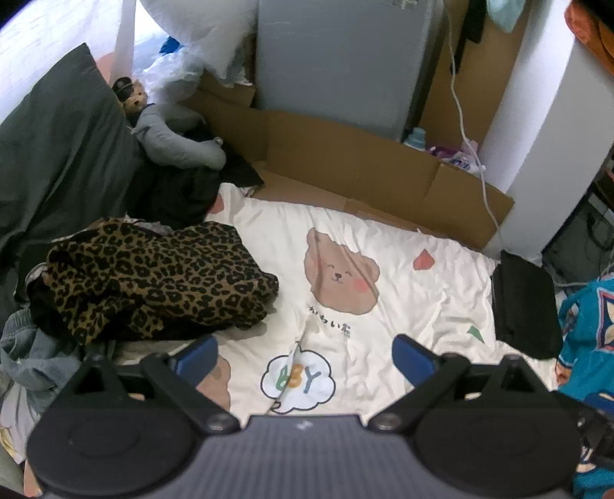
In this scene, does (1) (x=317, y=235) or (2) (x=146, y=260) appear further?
(1) (x=317, y=235)

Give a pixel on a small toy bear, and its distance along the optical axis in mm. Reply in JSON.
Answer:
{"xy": [132, 96], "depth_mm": 561}

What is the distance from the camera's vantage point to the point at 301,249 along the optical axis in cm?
65.2

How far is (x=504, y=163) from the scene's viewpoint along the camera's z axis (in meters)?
0.61

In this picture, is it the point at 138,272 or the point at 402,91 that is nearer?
the point at 138,272

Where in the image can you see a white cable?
(461, 121)

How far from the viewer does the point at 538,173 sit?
500 millimetres

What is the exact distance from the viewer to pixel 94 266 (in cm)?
37.2

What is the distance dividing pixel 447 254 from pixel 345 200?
1.089ft

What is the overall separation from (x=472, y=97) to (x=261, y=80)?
66.0 centimetres

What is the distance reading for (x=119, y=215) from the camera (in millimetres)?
580

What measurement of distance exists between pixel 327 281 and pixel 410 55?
595 mm

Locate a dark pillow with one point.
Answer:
[58,154]

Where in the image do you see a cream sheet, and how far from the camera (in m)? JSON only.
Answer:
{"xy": [403, 276], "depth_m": 0.646}

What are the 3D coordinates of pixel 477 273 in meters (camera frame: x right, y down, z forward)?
(0.454, 0.011, 0.654)

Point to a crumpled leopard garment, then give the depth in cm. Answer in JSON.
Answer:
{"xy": [154, 273], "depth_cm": 43.1}

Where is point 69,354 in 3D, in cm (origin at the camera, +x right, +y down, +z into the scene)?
(-42.3, 15.2, 35.5)

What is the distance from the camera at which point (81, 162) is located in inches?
17.87

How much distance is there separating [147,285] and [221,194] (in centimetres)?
35.4

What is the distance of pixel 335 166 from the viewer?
0.77m

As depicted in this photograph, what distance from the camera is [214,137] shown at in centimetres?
76.6

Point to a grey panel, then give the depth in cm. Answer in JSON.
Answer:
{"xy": [338, 61], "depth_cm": 57.5}
